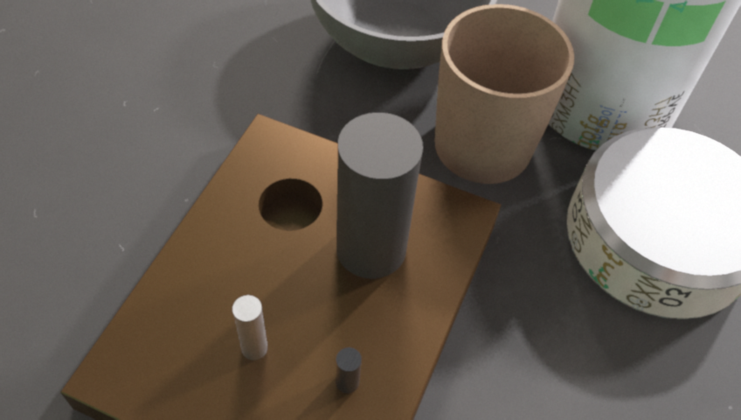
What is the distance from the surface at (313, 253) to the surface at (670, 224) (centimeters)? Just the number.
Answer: 15.0
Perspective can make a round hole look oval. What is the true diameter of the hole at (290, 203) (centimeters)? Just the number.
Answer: 2.8
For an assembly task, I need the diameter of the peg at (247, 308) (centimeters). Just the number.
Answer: 1.0
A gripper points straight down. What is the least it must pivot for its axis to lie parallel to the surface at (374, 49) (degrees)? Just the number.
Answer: 12
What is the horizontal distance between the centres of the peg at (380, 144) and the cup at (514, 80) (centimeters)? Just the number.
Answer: 9.3
